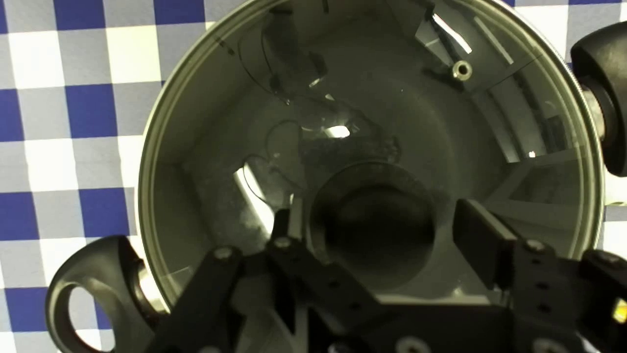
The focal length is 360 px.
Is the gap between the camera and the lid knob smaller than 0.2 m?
Yes.
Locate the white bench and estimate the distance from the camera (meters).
I don't see any white bench in this image.
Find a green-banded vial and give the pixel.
The camera can't see the green-banded vial from here.
